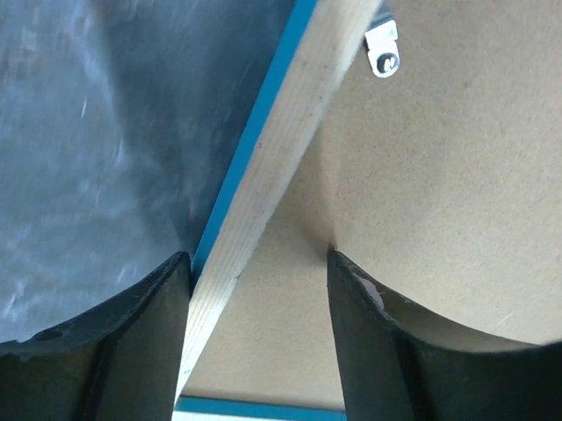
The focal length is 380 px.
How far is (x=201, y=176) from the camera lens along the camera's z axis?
134mm

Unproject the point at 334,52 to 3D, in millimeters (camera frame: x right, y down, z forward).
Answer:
(15, -45, 109)

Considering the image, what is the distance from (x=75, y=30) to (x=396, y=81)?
0.309 feet

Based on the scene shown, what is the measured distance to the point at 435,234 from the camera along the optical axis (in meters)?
0.165

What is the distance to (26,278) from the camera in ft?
0.506

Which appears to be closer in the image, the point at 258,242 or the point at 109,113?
the point at 109,113

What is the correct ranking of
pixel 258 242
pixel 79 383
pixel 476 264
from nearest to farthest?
1. pixel 79 383
2. pixel 258 242
3. pixel 476 264

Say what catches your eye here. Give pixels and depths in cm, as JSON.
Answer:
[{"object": "small metal turn clip", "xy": [383, 48], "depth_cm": 11.3}]

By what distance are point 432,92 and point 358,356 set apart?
85 mm

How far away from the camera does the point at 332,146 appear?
13.2 cm

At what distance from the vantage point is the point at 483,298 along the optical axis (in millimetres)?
196

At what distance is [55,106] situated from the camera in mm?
112

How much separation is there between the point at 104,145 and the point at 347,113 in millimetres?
80

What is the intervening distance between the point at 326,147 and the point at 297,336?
109 mm

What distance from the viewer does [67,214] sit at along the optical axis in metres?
0.137

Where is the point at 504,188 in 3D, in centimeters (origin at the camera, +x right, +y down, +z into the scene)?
(8.8, -0.9, 15.3)

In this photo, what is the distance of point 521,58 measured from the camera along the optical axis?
4.72 inches

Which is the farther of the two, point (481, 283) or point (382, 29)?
point (481, 283)
